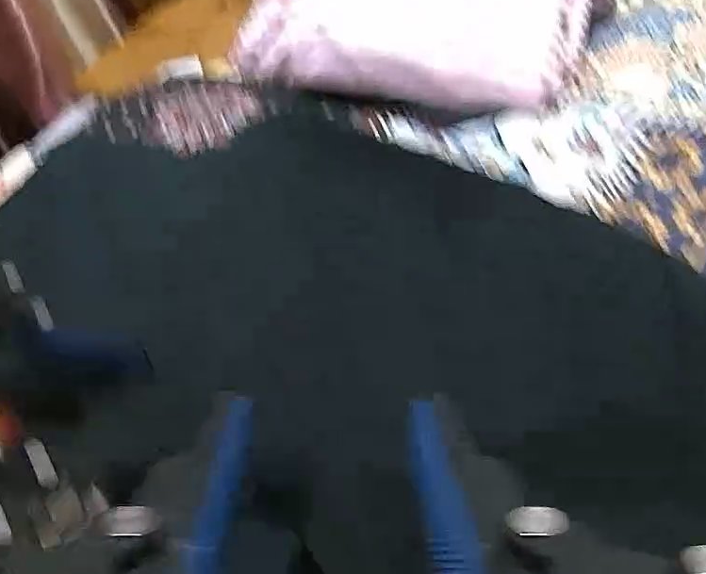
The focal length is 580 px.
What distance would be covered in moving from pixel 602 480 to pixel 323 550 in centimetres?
9.0

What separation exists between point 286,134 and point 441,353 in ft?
0.522

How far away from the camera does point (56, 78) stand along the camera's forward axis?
4.987ft

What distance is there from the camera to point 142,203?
0.355 meters

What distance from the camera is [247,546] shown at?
17.1 cm

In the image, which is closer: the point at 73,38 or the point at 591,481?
the point at 591,481

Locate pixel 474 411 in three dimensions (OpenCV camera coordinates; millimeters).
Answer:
(41, 42, 191)

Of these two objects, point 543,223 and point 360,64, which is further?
point 360,64

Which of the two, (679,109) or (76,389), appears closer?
(76,389)

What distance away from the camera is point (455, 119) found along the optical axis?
406 mm

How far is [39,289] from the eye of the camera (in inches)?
12.74

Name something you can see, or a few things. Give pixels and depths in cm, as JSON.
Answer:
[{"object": "pants", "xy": [485, 326], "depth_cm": 21.1}]

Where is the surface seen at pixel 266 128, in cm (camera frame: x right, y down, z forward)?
(-4.9, -9.0, 32.0)

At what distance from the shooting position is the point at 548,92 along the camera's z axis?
36.3cm

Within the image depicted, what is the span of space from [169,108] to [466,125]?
0.831 feet

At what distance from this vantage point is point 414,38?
0.403 metres

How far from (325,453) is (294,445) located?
1.2cm

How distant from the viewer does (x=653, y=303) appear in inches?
7.87
